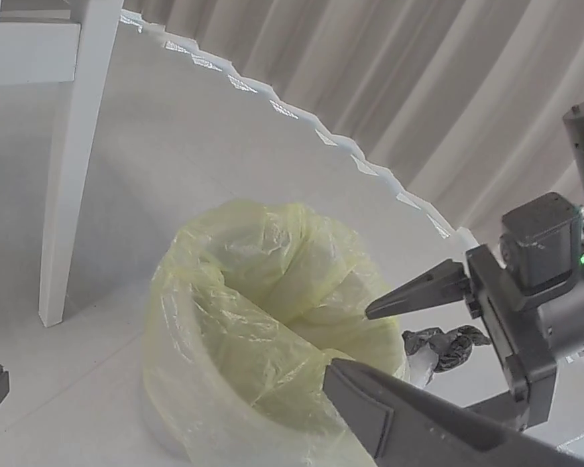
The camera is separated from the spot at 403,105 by 123.5 cm.
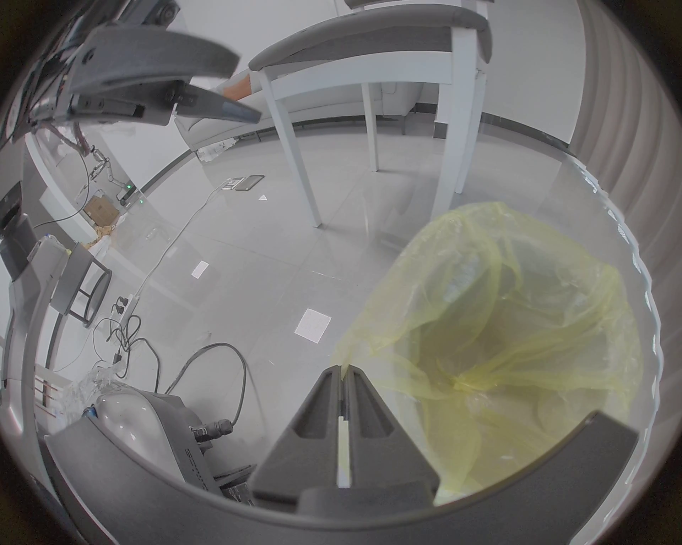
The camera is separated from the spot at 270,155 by 106.9 cm.
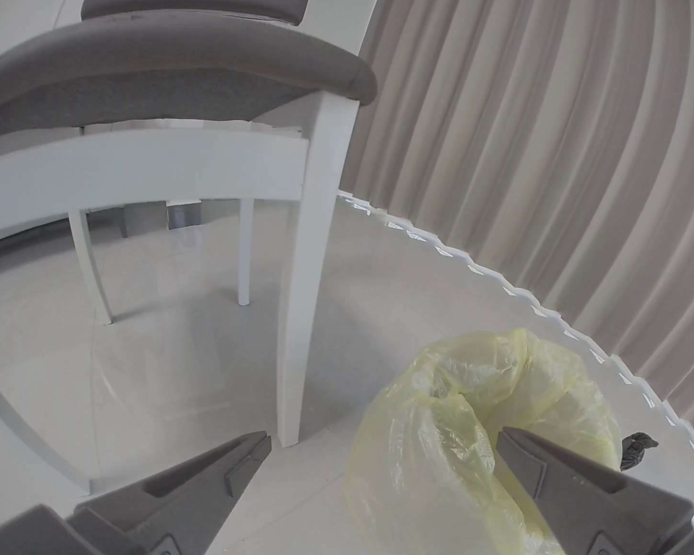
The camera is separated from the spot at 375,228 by 144.5 cm.
